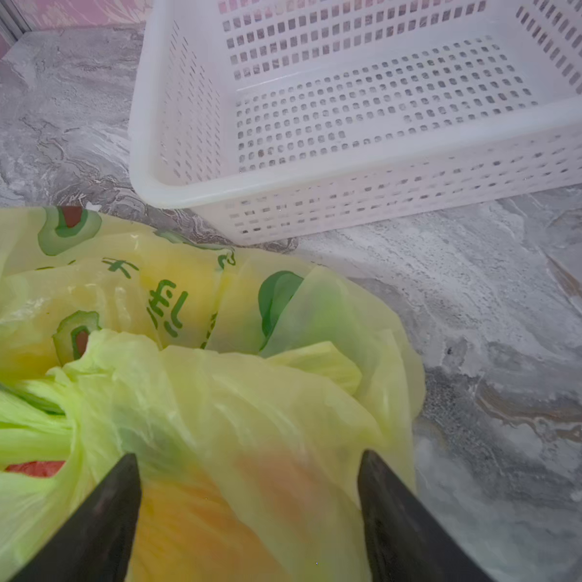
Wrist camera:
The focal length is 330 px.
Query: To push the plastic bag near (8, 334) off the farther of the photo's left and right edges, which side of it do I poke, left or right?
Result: left
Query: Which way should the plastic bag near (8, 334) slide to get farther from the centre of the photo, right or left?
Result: left
